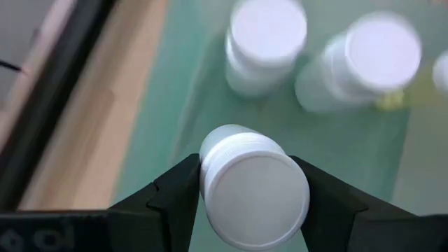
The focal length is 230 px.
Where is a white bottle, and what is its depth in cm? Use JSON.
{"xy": [366, 65], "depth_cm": 10.4}
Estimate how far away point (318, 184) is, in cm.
7.9
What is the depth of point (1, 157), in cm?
15.9
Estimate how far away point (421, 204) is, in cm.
17.2
